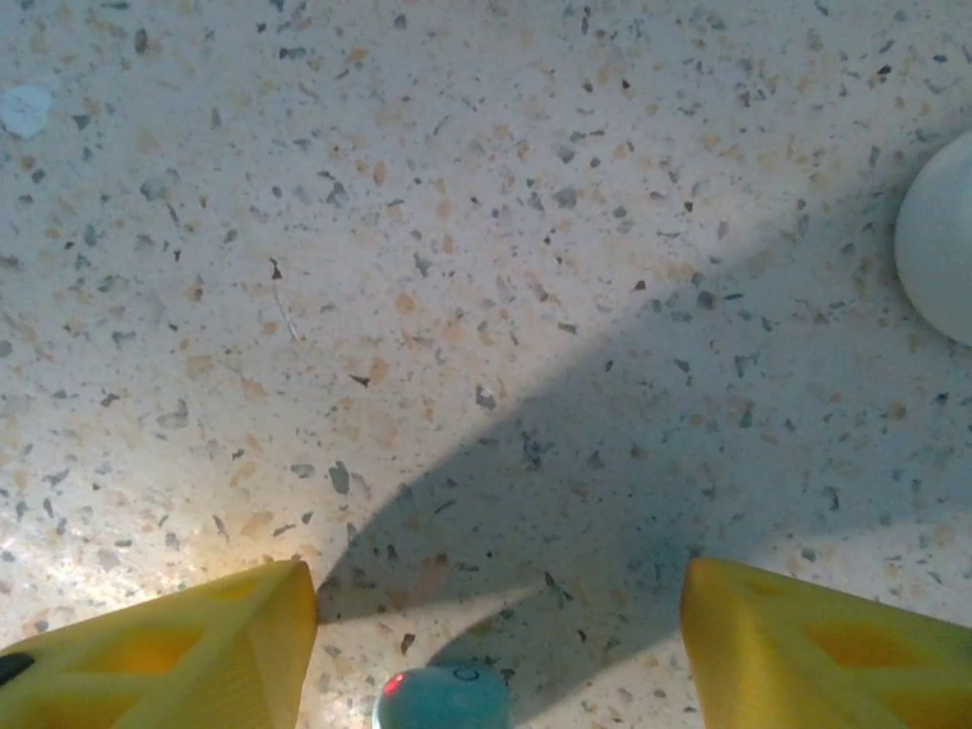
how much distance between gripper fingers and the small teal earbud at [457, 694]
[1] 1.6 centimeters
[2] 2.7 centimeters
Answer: [1] 1.6 centimeters
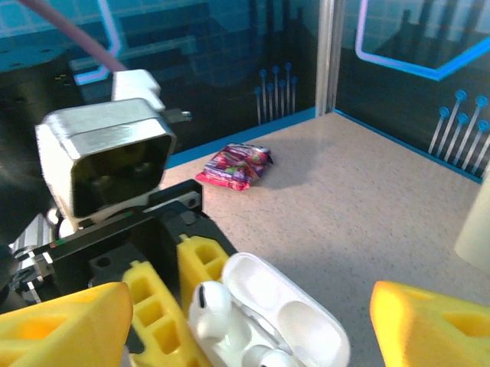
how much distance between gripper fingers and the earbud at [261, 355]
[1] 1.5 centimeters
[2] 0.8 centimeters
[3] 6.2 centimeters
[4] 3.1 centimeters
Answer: [4] 3.1 centimeters
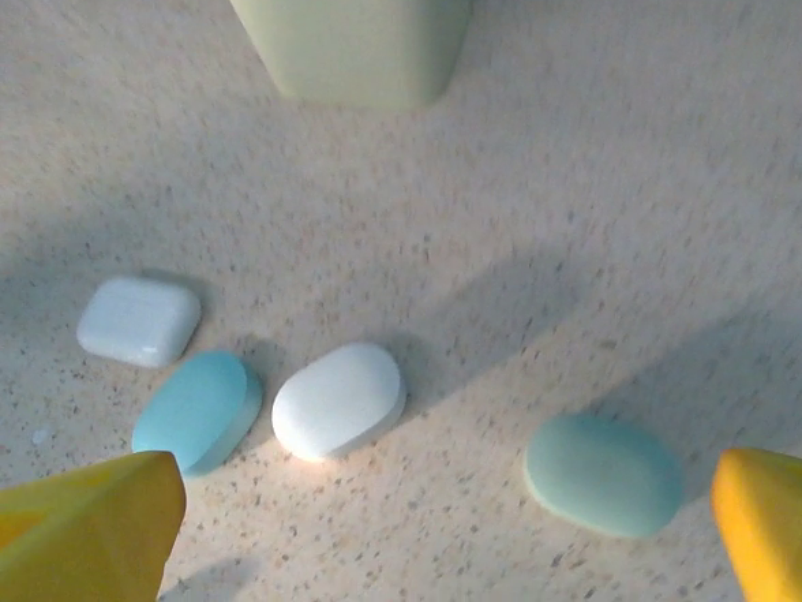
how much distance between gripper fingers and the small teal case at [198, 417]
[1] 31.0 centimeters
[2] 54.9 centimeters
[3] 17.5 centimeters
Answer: [3] 17.5 centimeters
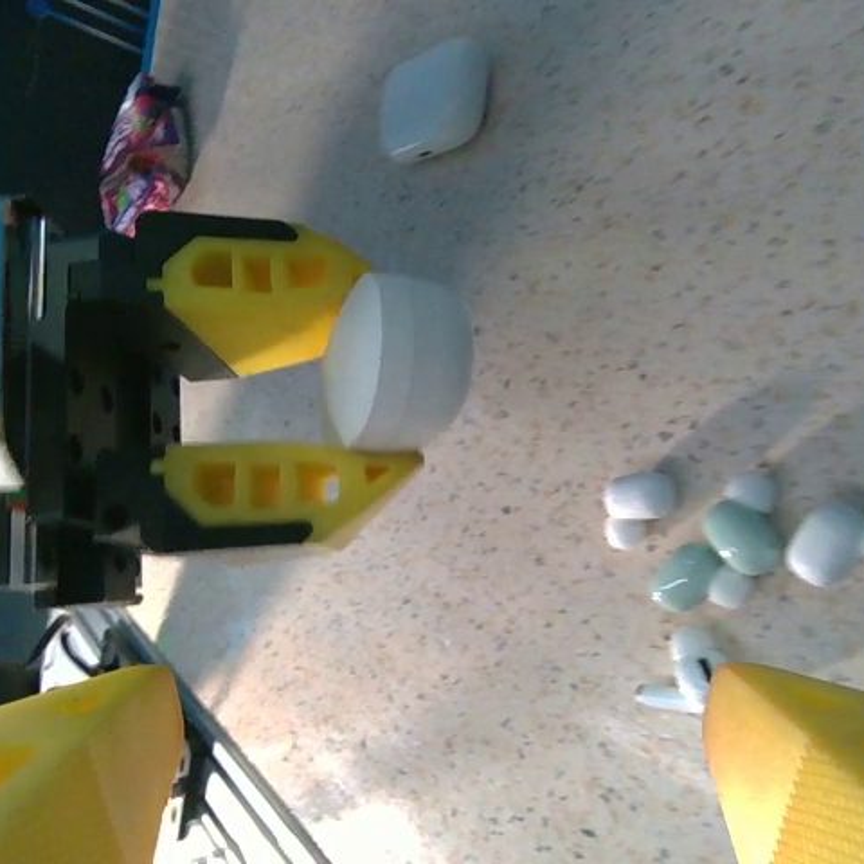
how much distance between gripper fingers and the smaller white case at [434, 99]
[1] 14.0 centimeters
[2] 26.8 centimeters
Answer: [2] 26.8 centimeters
